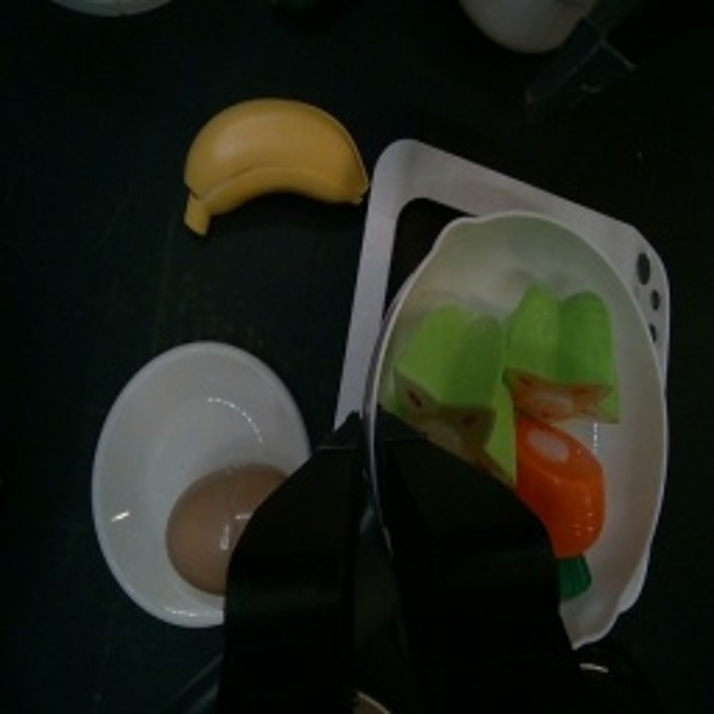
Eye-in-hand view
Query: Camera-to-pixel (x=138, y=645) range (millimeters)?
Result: About 212 mm from the camera.
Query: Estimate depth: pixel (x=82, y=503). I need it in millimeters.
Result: The camera is 211 mm from pixel (x=82, y=503).
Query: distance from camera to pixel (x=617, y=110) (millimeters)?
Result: It's 274 mm away.
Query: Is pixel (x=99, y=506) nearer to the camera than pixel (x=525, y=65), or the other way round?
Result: Pixel (x=99, y=506) is nearer.
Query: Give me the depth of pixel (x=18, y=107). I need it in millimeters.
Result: Roughly 213 mm from the viewpoint.
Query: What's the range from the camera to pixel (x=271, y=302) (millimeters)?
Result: I'd say 231 mm.
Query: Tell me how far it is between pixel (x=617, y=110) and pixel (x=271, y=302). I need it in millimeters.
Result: Somewhere around 235 mm.
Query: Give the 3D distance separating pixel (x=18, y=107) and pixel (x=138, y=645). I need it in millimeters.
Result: roughly 207 mm
